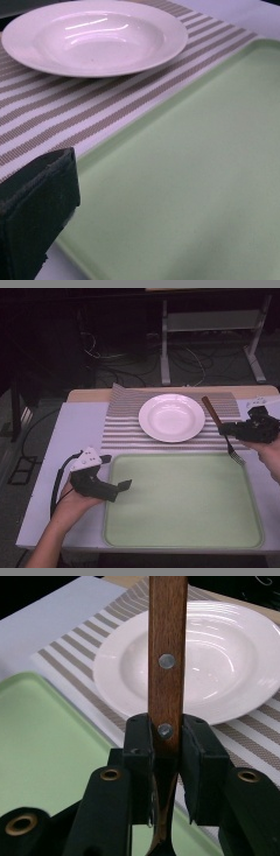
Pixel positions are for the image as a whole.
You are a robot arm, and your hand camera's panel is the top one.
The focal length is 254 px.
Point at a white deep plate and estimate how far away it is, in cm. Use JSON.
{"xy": [94, 36], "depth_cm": 35.2}
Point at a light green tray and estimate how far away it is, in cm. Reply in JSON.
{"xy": [258, 162], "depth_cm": 21.6}
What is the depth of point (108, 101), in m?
0.266
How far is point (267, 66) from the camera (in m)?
0.335
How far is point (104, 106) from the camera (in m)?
0.259
